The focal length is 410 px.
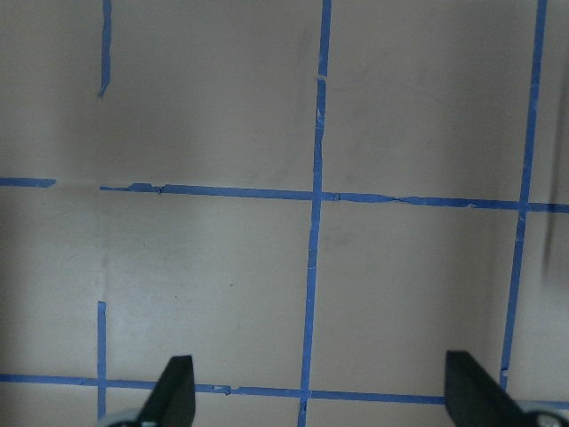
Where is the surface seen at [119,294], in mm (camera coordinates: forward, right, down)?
(488, -202, 99)

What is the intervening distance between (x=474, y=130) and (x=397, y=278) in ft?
0.626

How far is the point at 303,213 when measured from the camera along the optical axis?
1.563ft

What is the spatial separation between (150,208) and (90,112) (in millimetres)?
128

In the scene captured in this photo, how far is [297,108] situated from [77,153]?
25.7cm

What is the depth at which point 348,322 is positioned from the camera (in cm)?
48.9

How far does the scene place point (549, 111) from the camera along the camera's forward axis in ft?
1.518

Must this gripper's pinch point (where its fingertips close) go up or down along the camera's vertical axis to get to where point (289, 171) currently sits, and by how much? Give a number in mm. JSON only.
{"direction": "up", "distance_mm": 105}

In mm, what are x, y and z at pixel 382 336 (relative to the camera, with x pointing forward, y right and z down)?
(491, 111, 150)

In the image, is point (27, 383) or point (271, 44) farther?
point (27, 383)

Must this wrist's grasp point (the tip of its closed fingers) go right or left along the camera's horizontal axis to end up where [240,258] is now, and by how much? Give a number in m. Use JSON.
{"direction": "left", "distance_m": 0.068}

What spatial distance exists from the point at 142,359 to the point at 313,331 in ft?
0.685

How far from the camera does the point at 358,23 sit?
45.4 cm

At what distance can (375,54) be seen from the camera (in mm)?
458

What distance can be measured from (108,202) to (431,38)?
41.0 centimetres

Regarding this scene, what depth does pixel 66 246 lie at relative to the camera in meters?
0.482

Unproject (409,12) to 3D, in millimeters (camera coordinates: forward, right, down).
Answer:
(453, 132, -218)

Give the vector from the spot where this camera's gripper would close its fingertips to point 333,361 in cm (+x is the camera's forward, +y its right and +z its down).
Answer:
(33.5, 4.2, 12.1)

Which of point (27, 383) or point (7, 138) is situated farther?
point (27, 383)

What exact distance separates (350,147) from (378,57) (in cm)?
10.3

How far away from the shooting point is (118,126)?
46.8 cm

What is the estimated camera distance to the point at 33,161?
47.2 cm

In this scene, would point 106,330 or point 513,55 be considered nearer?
point 513,55

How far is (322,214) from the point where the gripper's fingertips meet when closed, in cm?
32.3

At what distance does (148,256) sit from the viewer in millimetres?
483
